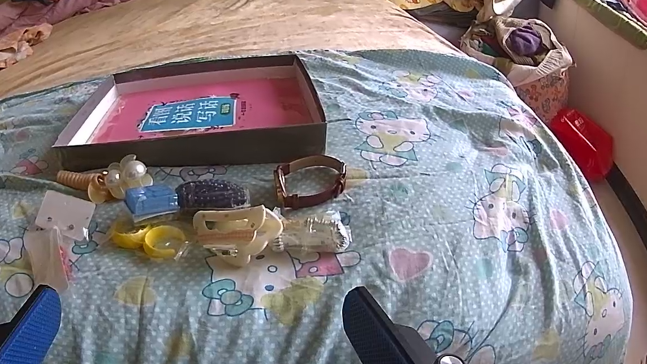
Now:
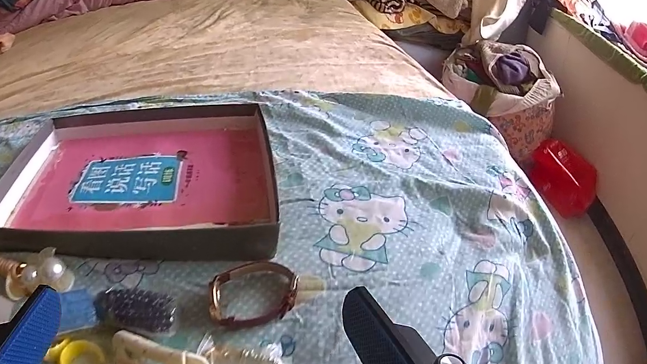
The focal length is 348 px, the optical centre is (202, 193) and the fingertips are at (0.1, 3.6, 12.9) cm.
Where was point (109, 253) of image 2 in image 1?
[181, 162]
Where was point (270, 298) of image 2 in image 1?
[323, 184]
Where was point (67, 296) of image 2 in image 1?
[150, 189]
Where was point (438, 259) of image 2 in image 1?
[459, 160]
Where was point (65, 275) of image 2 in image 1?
[146, 176]
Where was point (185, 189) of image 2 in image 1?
[242, 117]
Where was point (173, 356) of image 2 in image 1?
[254, 210]
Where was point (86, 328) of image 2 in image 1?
[167, 213]
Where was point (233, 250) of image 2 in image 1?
[289, 155]
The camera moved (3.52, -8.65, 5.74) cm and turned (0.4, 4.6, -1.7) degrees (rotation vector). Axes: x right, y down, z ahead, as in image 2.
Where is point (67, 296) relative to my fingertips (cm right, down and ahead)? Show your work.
Same point in image 1: (150, 189)
Lens distortion: too large to triangulate
Depth by eye ≈ 25.4 cm
Right of the camera ≈ -10.8 cm
Down from the camera ≈ 8.2 cm
From the fingertips = (right, down, depth) − fingertips = (-10.8, 8.2, 25.4) − (0.1, 3.6, 12.9) = (-10.9, 4.6, 12.5) cm
Between the fingers? no
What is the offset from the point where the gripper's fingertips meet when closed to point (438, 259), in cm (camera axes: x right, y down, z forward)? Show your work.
Same point in image 1: (459, 160)
Lens distortion: too large to triangulate
Depth by eye ≈ 26.4 cm
Right of the camera ≈ 21.9 cm
Down from the camera ≈ 6.1 cm
From the fingertips = (right, down, depth) − fingertips = (21.9, 6.1, 26.4) − (0.1, 3.6, 12.9) = (21.8, 2.5, 13.5) cm
Between the fingers? no
